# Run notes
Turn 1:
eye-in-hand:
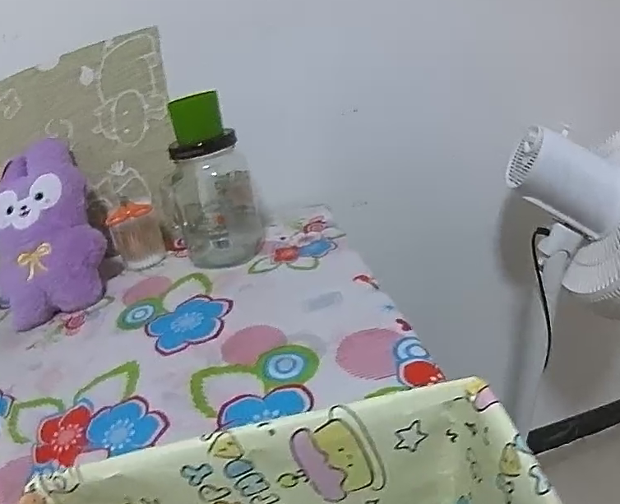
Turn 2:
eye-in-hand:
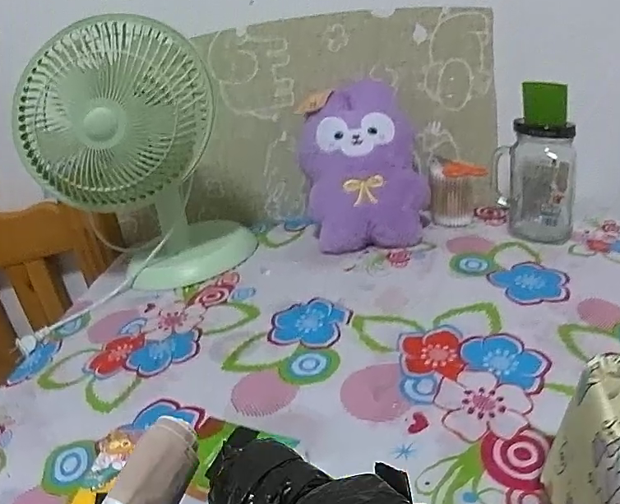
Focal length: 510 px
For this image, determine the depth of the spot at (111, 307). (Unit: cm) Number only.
57.4
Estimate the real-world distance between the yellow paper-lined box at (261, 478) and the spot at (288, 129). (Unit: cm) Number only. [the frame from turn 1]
54.0
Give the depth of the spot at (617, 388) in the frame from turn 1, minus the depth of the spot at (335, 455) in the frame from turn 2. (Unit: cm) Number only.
71.9
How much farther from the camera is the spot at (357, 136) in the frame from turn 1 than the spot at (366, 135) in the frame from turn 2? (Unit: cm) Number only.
9.2
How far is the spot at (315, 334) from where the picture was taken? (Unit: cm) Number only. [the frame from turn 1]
41.1
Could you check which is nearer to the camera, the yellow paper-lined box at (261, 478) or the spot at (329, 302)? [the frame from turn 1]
yellow paper-lined box at (261, 478)
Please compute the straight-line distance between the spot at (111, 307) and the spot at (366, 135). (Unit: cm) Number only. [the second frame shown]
36.1
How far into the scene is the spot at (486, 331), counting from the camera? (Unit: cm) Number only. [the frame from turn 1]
86.2
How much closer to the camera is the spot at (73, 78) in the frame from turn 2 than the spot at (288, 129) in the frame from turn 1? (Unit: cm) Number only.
20.6
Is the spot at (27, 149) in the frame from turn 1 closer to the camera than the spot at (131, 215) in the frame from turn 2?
yep
